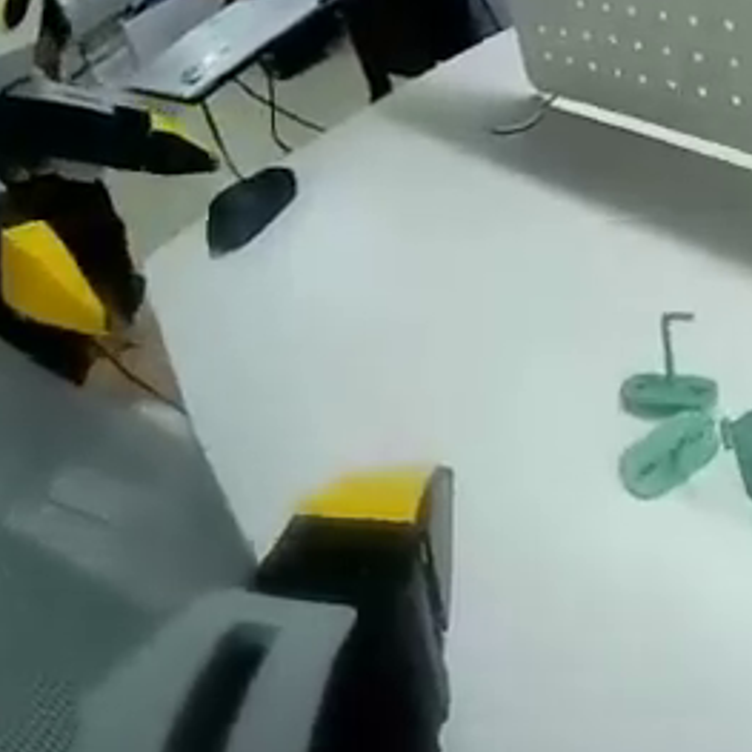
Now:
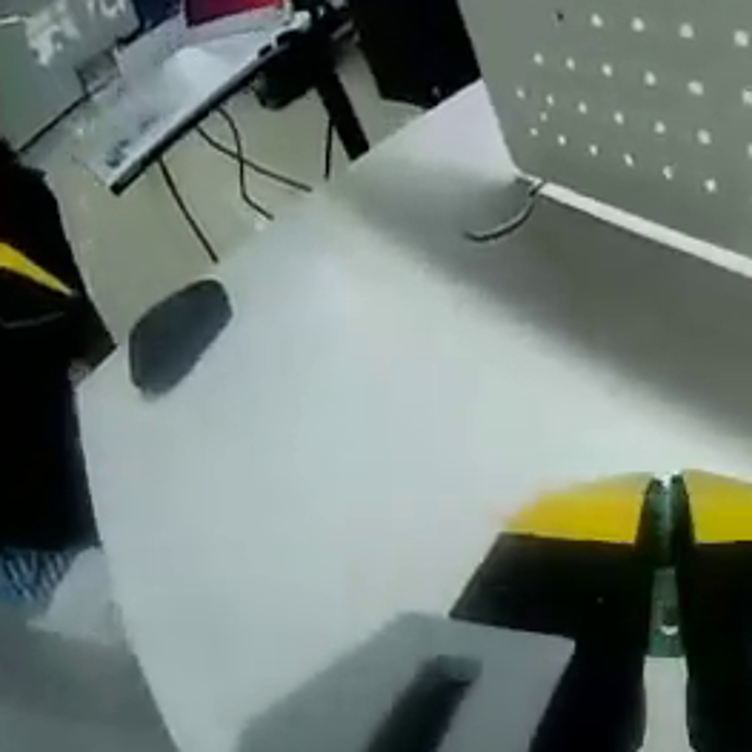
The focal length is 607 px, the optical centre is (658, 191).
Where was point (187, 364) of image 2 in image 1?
[255, 233]
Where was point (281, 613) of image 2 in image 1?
[341, 375]
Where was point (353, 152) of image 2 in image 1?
[380, 99]
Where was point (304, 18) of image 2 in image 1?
out of view
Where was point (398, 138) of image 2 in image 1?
[432, 73]
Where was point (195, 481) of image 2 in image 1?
[269, 304]
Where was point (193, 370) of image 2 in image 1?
[261, 237]
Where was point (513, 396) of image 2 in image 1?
[528, 223]
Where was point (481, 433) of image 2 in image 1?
[505, 246]
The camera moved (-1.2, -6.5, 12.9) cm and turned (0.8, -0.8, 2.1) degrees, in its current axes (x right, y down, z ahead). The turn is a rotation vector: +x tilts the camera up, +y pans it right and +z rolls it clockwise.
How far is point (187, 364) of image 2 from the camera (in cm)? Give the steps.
Match in image 1: (255, 233)
Lens distortion: too large to triangulate
Depth ≈ 30.3 cm
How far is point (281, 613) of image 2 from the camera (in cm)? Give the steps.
Match in image 1: (341, 375)
Lens distortion: too large to triangulate
Depth ≈ 17.4 cm
